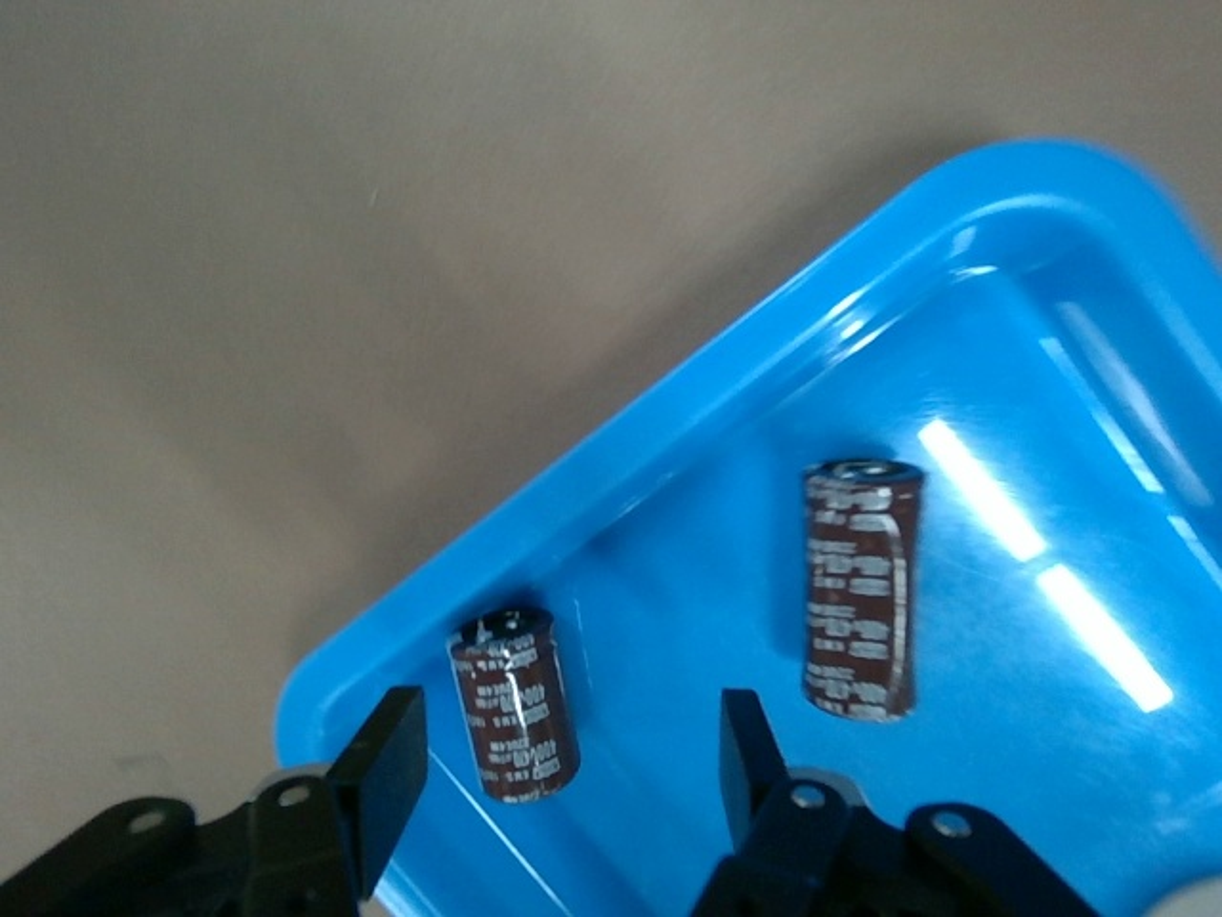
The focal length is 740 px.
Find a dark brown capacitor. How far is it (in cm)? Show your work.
Location: (863, 501)
Edge pixels: (863, 461), (863, 719)
Size in pixels = 719 - 461 = 258 px
Real size ≈ 6.3 cm
Distance from the camera = focal length * real size / size in pixels = 740 * 6.3 / 258 = 18.1 cm
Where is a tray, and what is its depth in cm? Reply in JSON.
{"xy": [1012, 333], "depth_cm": 18.4}
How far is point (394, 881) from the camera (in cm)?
21.1
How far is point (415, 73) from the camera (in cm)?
19.5
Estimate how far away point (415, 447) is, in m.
0.22
